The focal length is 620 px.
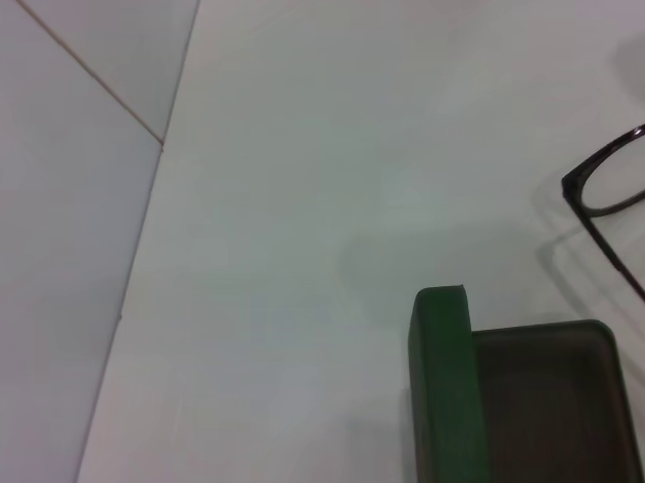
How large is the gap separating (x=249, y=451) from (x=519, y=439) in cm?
13.2

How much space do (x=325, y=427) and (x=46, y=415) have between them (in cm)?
14.9

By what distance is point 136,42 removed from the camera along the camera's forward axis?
0.440 m

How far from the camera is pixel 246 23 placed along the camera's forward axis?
1.623 ft

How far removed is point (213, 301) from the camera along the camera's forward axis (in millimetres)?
371

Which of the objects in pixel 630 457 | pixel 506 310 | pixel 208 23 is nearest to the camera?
pixel 630 457

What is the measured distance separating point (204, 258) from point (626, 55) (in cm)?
26.8

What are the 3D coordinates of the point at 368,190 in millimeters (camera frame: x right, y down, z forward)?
(27, -30, 368)

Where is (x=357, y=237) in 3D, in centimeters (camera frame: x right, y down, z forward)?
(2.0, -0.2, 35.5)

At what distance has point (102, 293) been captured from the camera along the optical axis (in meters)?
0.379

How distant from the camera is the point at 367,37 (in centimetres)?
43.4

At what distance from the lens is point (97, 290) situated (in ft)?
1.231

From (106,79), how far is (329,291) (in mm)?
205

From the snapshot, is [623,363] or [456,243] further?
[456,243]

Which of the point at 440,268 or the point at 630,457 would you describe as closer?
the point at 630,457

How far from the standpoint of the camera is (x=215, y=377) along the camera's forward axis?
345 mm

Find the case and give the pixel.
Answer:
(445, 386)

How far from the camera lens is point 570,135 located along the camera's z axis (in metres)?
0.334
